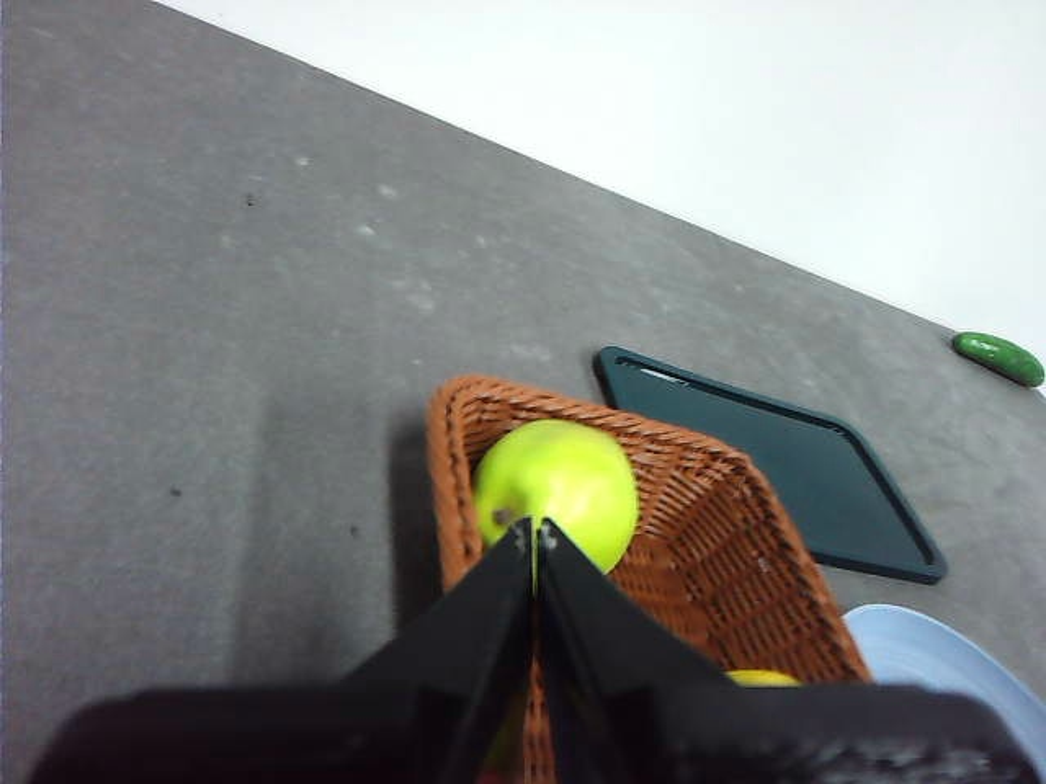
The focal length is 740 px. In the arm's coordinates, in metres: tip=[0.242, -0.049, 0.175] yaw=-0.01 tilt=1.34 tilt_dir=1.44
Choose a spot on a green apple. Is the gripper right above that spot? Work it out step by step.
Green apple: at (558, 469)
Spot straight below the gripper: below the picture
Gap right in the picture ≈ 0.051 m
Gap up in the picture ≈ 0.127 m
Picture right, in the arm's axes = (cos(yaw), sin(yaw)) = (cos(-0.01), sin(-0.01)) = (1.000, -0.010)
Picture up, in the arm's axes = (-sin(yaw), cos(yaw)) = (0.010, 1.000)
Move = gap right × picture right + gap up × picture up = 0.051 × (1.000, -0.010) + 0.127 × (0.010, 1.000) = (0.052, 0.126) m
Goal = tip + move = (0.242, -0.049) + (0.052, 0.126) = (0.294, 0.077) m
Length of the move = √(0.052² + 0.126²) = 0.136 m
Lined up (within 0.02 m)? 0.136 ≥ 0.02, so no
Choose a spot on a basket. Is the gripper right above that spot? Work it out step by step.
Basket: at (716, 564)
Spot straight below the gripper: below the picture
Gap right in the picture ≈ 0.173 m
Gap up in the picture ≈ 0.169 m
Picture right, in the arm's axes = (cos(yaw), sin(yaw)) = (cos(-0.01), sin(-0.01)) = (1.000, -0.010)
Picture up, in the arm's axes = (-sin(yaw), cos(yaw)) = (0.010, 1.000)
Move = gap right × picture right + gap up × picture up = 0.173 × (1.000, -0.010) + 0.169 × (0.010, 1.000) = (0.175, 0.167) m
Goal = tip + move = (0.242, -0.049) + (0.175, 0.167) = (0.417, 0.118) m
Length of the move = √(0.175² + 0.167²) = 0.242 m
Lined up (within 0.02 m)? 0.242 ≥ 0.02, so no
